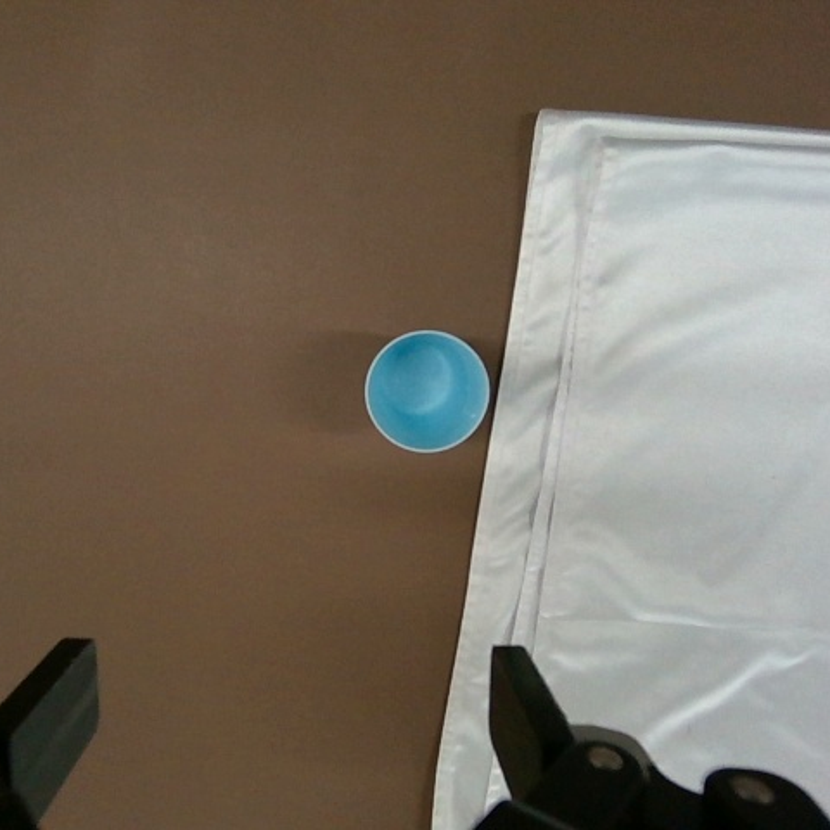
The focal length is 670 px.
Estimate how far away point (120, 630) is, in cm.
53.6
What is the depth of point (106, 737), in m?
0.55
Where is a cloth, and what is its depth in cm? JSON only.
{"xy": [680, 540], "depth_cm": 50.8}
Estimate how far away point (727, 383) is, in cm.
48.8
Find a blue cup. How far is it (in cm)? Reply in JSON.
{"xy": [426, 381], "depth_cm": 49.6}
